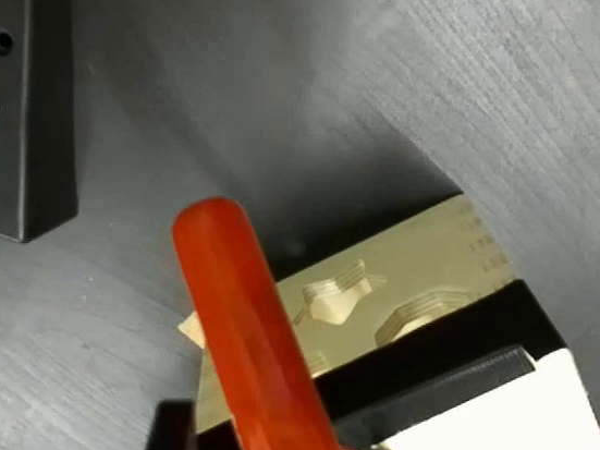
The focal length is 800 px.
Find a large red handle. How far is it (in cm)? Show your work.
Position in the image: (288, 440)
Edge pixels: (235, 430), (318, 397)
Size in the image = √((318 − 235)² + (430 − 397)²) = 89 px
Real size ≈ 1.9 cm
Distance from the camera = focal length × real size / size in the image = 800 × 1.9 / 89 = 17.1 cm
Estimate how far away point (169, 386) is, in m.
0.436
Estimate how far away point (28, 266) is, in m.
0.399
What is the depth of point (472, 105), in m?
0.359
